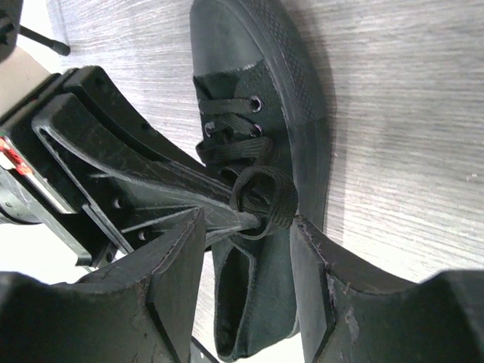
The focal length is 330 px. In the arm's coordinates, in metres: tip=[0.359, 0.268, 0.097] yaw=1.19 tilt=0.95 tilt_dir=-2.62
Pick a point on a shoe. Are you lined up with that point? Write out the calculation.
Shoe: at (265, 147)
Spot straight below the gripper: (347, 179)
Offset right in the picture: about -0.033 m
Offset up in the picture: about 0.020 m
Picture right, in the arm's axes = (cos(yaw), sin(yaw)) = (cos(1.19), sin(1.19)) = (0.372, 0.928)
Picture up, in the arm's axes = (-sin(yaw), cos(yaw)) = (-0.928, 0.372)
Move = offset right * picture right + offset up * picture up = -0.033 * (0.372, 0.928) + 0.020 * (-0.928, 0.372) = (-0.031, -0.023) m
New position = tip + move = (0.359, 0.268) + (-0.031, -0.023) = (0.328, 0.245) m
Length of the move = sqrt((-0.031)^2 + (-0.023)^2) = 0.039 m
Lined up (within 0.02 m)? 0.039 >= 0.02, so no
